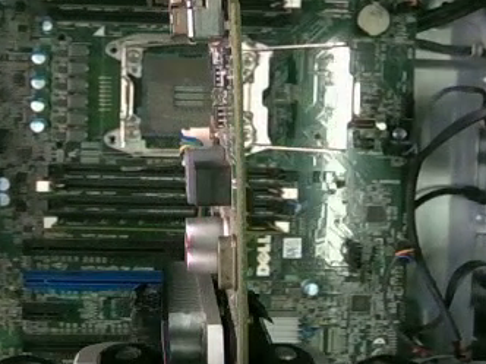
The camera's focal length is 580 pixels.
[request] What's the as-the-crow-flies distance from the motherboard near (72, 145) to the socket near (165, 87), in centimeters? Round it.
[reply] 7cm.
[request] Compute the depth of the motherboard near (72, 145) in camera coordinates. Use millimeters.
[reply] 346mm.
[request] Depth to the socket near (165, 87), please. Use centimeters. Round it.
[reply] 35cm.
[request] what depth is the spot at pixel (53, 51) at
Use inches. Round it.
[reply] 13in.
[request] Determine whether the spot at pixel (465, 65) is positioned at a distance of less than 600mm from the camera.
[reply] Yes.
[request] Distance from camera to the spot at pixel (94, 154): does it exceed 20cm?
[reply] Yes.
